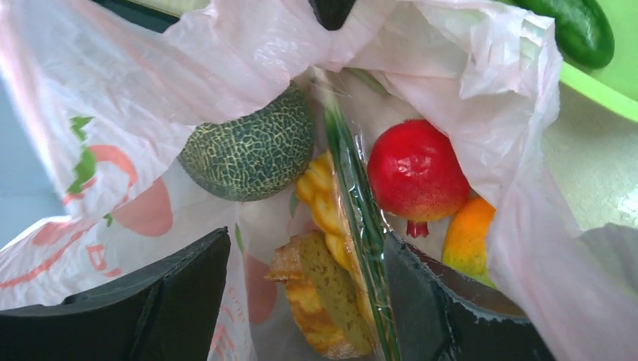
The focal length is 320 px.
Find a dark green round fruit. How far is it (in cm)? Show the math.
Location: (244, 156)
Endpoints: (193, 179), (314, 125)
Span in the image = √((314 − 193)² + (179 − 125)²) = 133 px
True span ≈ 10.8 cm
Distance from the camera = focal length × true span / span in the image = 320 × 10.8 / 133 = 26.0 cm
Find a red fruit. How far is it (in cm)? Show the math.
Location: (419, 184)
Endpoints: (383, 133), (447, 216)
Span in the image = √((447 − 383)² + (216 − 133)²) = 105 px
True span ≈ 7.4 cm
Distance from the camera = focal length × true span / span in the image = 320 × 7.4 / 105 = 22.6 cm
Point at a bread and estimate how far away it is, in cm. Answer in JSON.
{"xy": [317, 282], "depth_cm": 26.5}
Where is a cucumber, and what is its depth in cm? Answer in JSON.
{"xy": [583, 28], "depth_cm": 19.6}
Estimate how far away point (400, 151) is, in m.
0.218
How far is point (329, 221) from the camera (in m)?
0.289
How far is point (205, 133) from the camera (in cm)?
23.0
